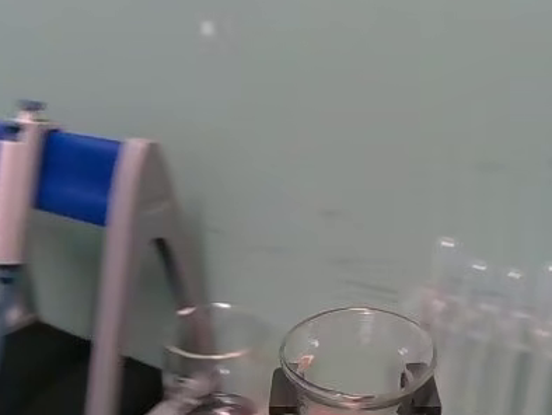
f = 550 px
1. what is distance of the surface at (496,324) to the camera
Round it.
about 40 cm
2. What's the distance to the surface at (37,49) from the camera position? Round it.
about 61 cm
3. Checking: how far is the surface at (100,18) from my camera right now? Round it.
about 55 cm
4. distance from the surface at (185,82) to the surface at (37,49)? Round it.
about 20 cm
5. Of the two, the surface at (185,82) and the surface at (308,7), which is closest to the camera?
the surface at (308,7)
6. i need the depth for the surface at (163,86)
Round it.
about 53 cm
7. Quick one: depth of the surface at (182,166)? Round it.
about 54 cm
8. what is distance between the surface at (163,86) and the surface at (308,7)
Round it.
about 17 cm
